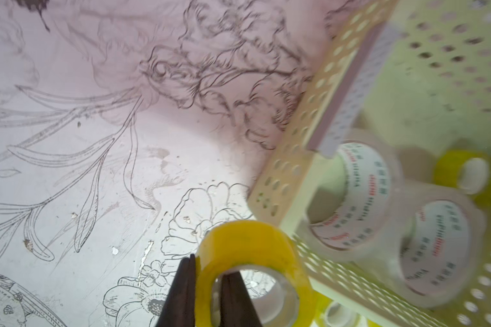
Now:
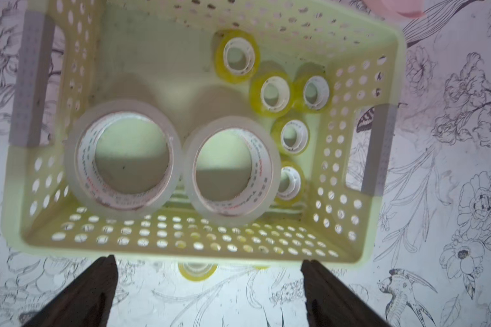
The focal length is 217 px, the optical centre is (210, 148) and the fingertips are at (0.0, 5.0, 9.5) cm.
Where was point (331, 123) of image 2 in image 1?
out of view
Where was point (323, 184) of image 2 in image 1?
[485, 288]
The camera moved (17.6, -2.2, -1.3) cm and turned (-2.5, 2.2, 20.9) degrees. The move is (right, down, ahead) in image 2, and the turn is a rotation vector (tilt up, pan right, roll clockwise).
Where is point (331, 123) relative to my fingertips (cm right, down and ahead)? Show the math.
In image 1: out of view, so can't triangulate
Estimated depth ~ 25.0 cm
Right of the camera ~ 14.0 cm
Down from the camera ~ -2.7 cm
From the fingertips = (right, down, depth) - fingertips = (14.0, -2.7, 25.0) - (0.0, 5.0, 9.5) = (14.0, -7.7, 15.5) cm
If I closed now, would that point be between the fingertips? no
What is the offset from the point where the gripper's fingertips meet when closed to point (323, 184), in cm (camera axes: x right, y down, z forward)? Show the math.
In image 1: (485, 288)
Lens distortion: small
With the camera's turn undone = (485, 288) rotated by (2.5, -2.2, -20.9) degrees = (488, 171)
Shift in x = 488 - 323 = 165 px
Pixels from centre = 488 - 210 = 278 px
Depth = (focal length * move right - pixels from centre * move ahead) / shift = (217 * 17.6 - 278 * (-1.3)) / 165 = (3819.2 - (-361.4)) / 165 = 4180.6 / 165 = 25.3 cm
Right of the camera ~ 13.3 cm
Down from the camera ~ 4.0 cm
From the fingertips = (right, down, depth) - fingertips = (13.3, 4.0, 25.3) - (0.0, 5.0, 9.5) = (13.3, -1.0, 15.8) cm
If I closed now, would that point be between the fingertips? no
